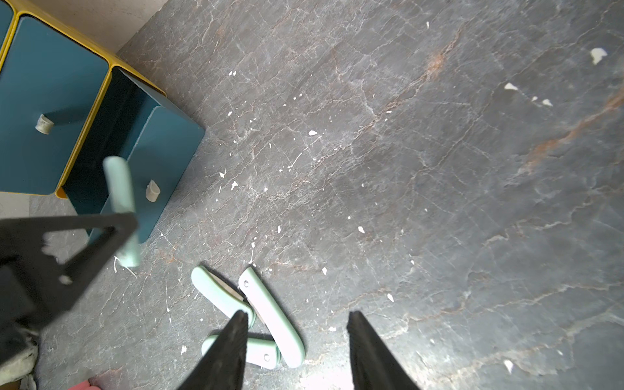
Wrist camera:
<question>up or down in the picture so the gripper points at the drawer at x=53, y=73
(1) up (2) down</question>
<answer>(1) up</answer>
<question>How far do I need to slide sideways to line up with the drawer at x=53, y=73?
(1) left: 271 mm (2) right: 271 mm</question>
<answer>(1) left: 271 mm</answer>
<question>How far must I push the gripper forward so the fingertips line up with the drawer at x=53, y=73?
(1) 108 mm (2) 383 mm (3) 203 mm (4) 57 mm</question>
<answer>(3) 203 mm</answer>
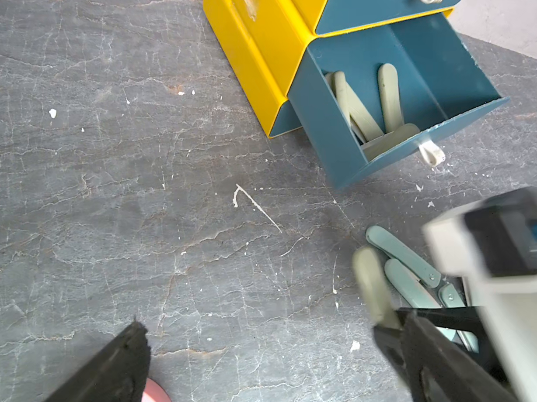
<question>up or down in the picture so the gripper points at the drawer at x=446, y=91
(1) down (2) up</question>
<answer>(2) up</answer>
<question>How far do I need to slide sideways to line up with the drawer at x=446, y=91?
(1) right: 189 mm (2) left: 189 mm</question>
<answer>(1) right: 189 mm</answer>
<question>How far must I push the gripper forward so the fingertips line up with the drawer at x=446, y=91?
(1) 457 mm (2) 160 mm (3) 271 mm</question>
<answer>(3) 271 mm</answer>
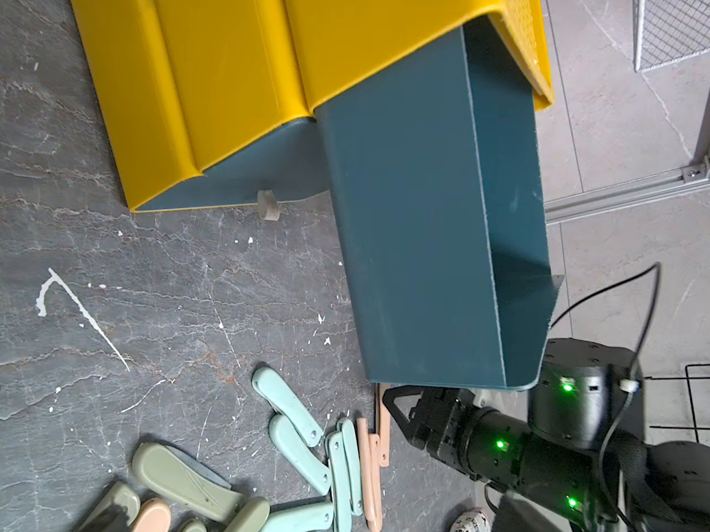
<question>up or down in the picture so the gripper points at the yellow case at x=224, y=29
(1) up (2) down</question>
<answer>(1) up</answer>
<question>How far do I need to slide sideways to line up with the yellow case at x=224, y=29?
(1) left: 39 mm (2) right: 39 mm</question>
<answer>(1) left: 39 mm</answer>
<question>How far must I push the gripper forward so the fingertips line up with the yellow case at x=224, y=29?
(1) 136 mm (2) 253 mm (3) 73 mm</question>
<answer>(1) 136 mm</answer>
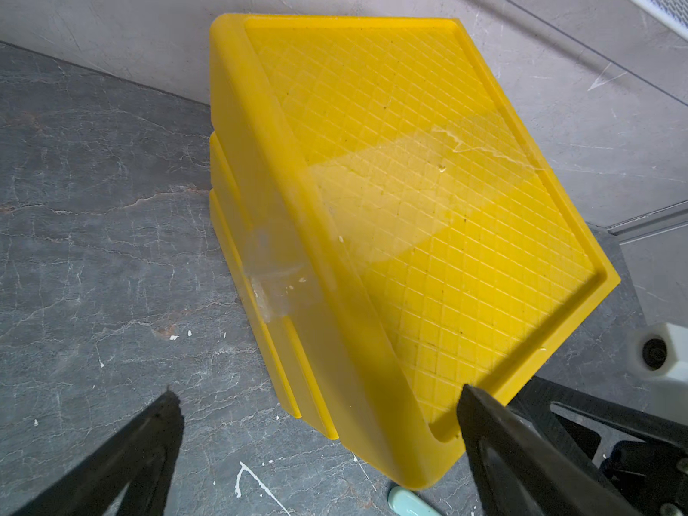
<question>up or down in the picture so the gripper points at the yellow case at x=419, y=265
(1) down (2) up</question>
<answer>(2) up</answer>
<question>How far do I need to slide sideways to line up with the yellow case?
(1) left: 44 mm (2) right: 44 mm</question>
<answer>(2) right: 44 mm</answer>
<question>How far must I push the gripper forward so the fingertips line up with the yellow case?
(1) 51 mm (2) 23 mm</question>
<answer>(1) 51 mm</answer>
